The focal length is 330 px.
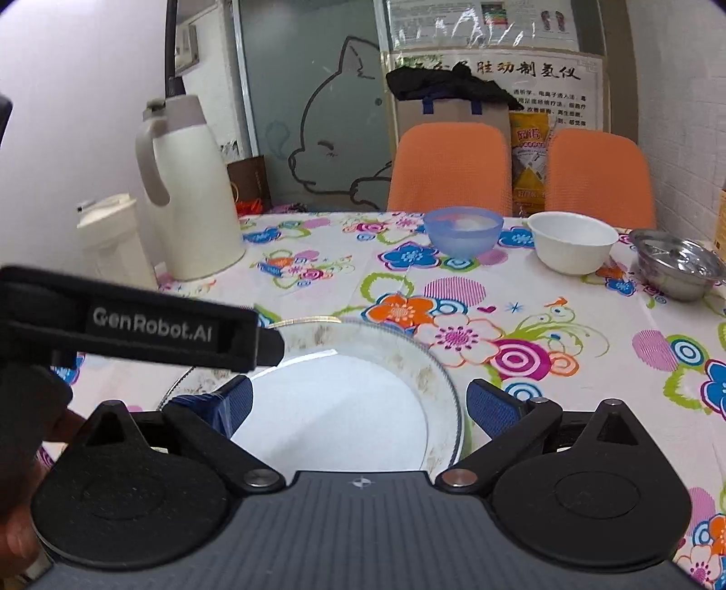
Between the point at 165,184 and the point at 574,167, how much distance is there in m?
0.965

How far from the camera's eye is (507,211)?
832 millimetres

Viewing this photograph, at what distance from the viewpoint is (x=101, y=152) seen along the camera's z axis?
0.461 metres

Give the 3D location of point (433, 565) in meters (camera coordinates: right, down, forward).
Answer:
(0.010, 0.037, 0.035)

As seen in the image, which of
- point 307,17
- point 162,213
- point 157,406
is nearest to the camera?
point 157,406

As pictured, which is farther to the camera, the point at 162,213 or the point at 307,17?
the point at 307,17

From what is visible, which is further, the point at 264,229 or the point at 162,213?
the point at 264,229

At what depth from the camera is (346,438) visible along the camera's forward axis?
0.185 meters

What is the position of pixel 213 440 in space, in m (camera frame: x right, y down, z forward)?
(-0.034, 0.032, 0.067)

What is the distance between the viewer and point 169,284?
0.436 metres

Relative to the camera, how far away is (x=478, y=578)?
32 mm

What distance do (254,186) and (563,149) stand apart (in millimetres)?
1402

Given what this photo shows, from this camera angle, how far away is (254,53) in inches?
53.93

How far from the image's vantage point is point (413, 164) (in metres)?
0.939

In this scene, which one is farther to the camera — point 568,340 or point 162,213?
point 162,213

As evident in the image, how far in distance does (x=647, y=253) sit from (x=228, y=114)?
1.976 metres

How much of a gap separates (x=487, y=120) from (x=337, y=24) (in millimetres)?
841

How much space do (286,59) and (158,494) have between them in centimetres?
180.9

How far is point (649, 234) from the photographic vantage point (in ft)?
1.024

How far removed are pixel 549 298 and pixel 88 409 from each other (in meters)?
0.449

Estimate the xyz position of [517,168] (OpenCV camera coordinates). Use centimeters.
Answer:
(57.7, -48.1, 111.2)

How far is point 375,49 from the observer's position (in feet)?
3.918

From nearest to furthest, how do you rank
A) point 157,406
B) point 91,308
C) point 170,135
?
1. point 91,308
2. point 157,406
3. point 170,135
